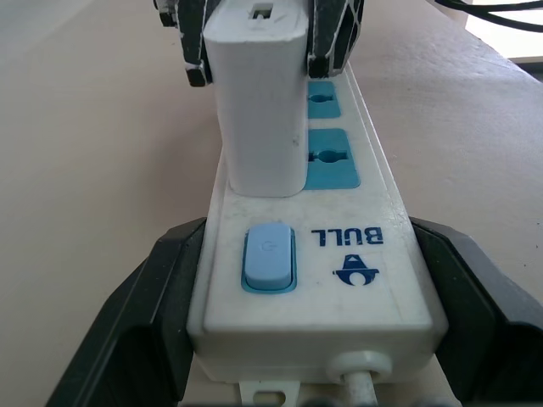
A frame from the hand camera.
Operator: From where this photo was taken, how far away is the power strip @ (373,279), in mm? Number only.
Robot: 77
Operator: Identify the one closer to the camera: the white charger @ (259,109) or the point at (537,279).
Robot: white charger @ (259,109)
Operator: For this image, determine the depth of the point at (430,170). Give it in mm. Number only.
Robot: 157
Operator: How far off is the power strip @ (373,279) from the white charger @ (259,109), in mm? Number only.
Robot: 47
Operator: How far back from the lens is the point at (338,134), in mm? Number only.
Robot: 120
